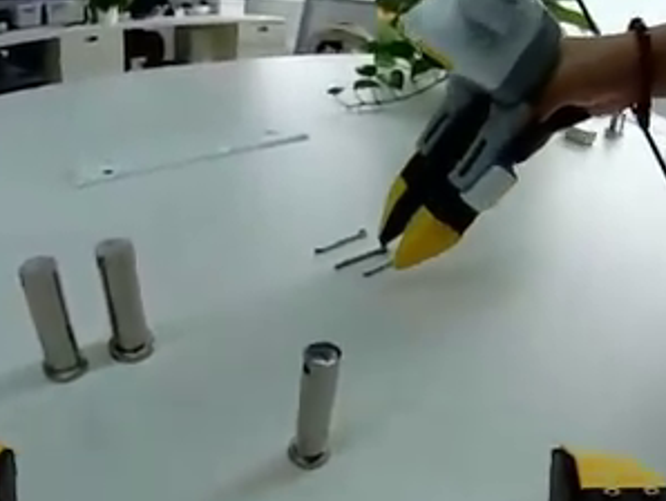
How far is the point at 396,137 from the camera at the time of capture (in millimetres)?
632

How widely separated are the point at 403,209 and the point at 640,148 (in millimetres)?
854

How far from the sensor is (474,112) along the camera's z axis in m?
0.282

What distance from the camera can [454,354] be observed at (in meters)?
0.268

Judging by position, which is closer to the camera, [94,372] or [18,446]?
[18,446]

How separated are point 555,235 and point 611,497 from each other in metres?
0.389

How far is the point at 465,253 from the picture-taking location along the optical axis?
14.72 inches

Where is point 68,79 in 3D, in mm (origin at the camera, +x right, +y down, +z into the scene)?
(-1584, -1055, 2413)

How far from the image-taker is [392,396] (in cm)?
23.5

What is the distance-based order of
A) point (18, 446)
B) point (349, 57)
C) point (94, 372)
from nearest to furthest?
point (18, 446)
point (94, 372)
point (349, 57)

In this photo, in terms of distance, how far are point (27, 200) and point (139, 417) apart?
291 mm

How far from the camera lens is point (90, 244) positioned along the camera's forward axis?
323mm

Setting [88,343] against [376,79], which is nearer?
[88,343]

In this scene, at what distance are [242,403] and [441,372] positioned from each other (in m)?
0.111

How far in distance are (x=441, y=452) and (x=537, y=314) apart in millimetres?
150

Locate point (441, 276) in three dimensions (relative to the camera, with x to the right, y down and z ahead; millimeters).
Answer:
(80, 19, 340)

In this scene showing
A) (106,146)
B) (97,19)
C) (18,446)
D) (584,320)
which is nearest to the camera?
(18,446)

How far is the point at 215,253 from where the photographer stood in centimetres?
33.3

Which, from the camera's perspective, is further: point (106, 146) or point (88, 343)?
point (106, 146)

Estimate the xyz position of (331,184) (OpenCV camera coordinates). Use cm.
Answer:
(-0.1, -6.5, 46.6)

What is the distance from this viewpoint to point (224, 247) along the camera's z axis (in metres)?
0.342

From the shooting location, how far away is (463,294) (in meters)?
0.324

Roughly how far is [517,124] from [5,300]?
0.338 meters
